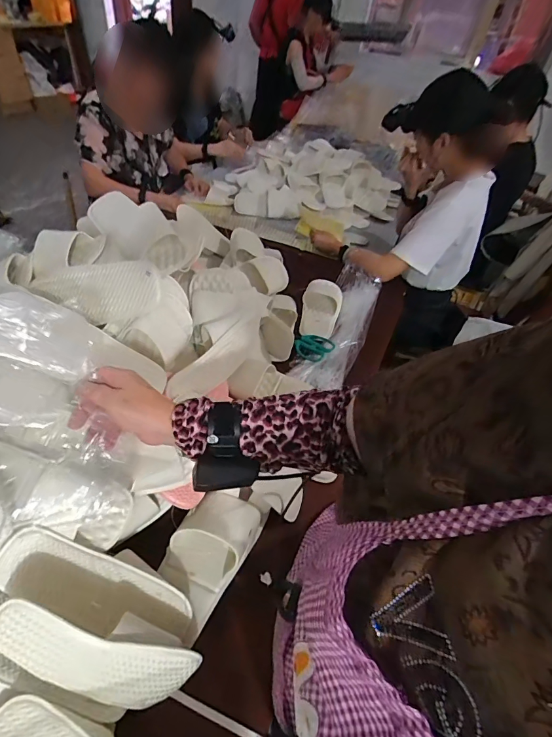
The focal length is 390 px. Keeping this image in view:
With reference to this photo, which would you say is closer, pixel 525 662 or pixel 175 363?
pixel 525 662

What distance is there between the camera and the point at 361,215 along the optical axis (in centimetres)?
170.4

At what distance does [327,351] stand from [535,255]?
1.033 m

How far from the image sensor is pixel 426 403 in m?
0.275

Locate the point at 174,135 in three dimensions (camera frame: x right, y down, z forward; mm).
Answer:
(-518, -1181, 1983)

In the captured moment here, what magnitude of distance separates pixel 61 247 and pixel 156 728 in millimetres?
769

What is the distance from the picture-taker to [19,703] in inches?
14.44

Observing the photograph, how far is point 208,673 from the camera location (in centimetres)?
48.5

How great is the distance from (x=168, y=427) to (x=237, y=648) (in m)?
0.336

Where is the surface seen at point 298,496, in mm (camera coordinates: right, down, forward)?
(34, 201, 606)

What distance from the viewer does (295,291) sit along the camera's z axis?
107.8 cm

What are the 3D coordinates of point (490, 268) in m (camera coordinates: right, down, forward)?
(0.935, -0.438, 1.746)

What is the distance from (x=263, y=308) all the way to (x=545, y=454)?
72.2 cm

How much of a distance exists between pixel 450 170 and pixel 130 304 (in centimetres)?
118.9

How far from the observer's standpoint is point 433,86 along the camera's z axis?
104.1cm

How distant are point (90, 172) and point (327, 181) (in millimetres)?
976

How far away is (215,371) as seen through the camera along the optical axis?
28.29 inches

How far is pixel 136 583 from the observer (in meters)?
0.472

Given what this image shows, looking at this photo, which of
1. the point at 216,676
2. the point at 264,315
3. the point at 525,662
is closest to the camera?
the point at 525,662

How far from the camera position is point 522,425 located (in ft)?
0.639

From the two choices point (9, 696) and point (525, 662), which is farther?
point (9, 696)

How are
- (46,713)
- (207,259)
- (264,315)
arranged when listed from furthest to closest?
1. (207,259)
2. (264,315)
3. (46,713)

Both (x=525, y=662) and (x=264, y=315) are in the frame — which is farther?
(x=264, y=315)
